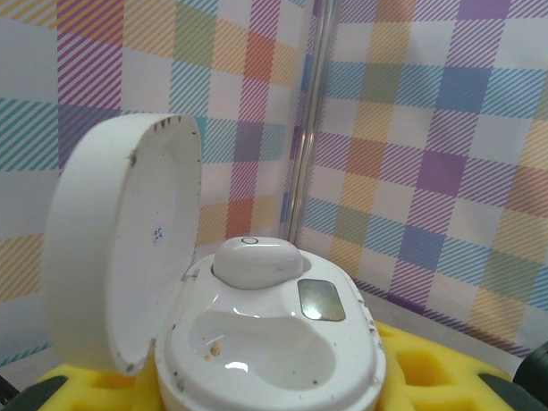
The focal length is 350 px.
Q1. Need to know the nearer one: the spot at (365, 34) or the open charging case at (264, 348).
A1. The nearer to the camera, of the spot at (365, 34) and the open charging case at (264, 348), is the open charging case at (264, 348).

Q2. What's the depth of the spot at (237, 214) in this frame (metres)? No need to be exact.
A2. The spot at (237, 214) lies at roughly 0.81 m from the camera.

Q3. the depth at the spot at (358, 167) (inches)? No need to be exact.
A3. The spot at (358, 167) appears at a camera distance of 35 in.

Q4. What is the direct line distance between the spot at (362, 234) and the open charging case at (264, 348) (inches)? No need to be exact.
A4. The open charging case at (264, 348) lies at a distance from the spot at (362, 234) of about 34 in.

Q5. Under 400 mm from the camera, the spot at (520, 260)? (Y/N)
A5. N.

